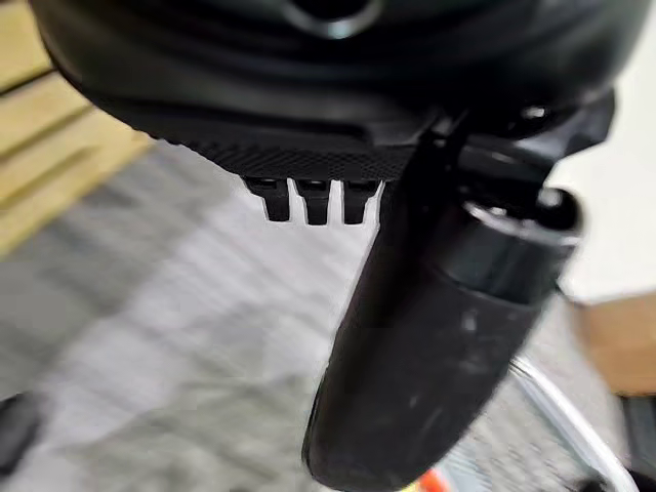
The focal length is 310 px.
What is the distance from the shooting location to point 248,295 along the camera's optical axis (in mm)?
706

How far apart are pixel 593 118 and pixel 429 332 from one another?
4.4 centimetres

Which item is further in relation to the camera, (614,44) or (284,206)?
(284,206)

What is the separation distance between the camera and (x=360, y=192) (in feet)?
0.418

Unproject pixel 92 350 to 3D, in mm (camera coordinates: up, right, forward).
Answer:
(-147, -406, 507)

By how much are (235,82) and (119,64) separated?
0.057 ft

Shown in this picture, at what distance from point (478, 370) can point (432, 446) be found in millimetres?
27

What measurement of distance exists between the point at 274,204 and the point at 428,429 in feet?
0.360

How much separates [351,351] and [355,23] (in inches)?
2.23

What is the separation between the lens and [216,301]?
0.658 metres

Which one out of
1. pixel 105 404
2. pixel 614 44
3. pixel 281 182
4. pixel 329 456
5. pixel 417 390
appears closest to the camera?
pixel 614 44

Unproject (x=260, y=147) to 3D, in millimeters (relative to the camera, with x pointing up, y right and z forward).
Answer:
(22, -16, 61)

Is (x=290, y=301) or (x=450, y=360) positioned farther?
(x=290, y=301)

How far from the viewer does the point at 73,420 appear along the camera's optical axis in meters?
0.467

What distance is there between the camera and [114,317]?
53.9 cm

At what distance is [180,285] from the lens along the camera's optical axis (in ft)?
2.042

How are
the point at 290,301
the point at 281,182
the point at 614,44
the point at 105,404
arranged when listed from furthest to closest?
the point at 290,301 > the point at 105,404 > the point at 281,182 > the point at 614,44

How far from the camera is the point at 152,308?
0.578 metres

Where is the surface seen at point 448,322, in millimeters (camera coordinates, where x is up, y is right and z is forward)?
(-11, 19, 54)

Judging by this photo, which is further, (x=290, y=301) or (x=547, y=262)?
(x=290, y=301)

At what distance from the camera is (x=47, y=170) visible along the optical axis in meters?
0.371

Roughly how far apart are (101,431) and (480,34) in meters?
0.662

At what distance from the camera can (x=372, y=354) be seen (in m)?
0.062
